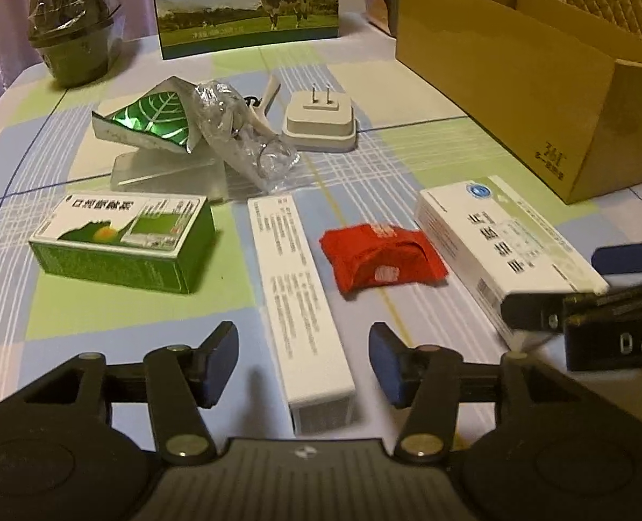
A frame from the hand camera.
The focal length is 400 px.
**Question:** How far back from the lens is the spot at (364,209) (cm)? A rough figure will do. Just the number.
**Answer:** 28

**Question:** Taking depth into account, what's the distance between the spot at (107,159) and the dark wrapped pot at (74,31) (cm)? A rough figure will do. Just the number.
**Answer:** 23

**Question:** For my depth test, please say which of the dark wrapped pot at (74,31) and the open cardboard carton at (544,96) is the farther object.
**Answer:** dark wrapped pot

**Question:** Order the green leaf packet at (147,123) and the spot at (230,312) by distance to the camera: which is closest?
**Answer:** spot at (230,312)

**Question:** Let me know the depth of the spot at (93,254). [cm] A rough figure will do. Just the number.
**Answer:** 21

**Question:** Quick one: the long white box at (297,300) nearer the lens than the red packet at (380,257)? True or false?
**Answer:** true

